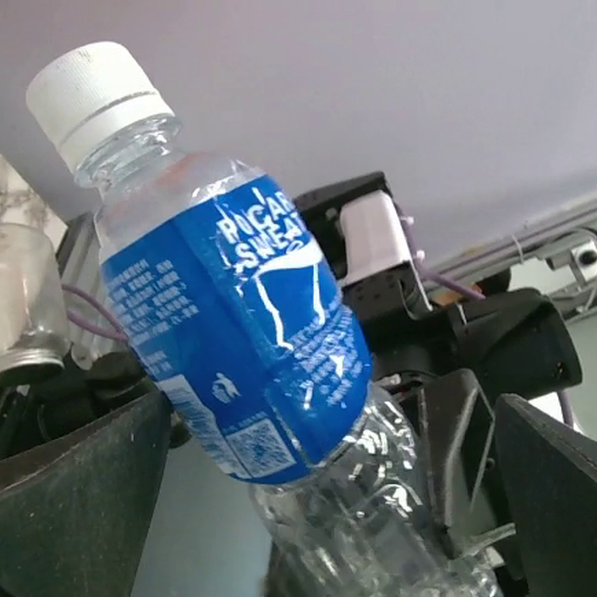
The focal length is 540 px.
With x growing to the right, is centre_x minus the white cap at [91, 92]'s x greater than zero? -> yes
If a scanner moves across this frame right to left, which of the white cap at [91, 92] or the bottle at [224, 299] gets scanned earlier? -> the bottle
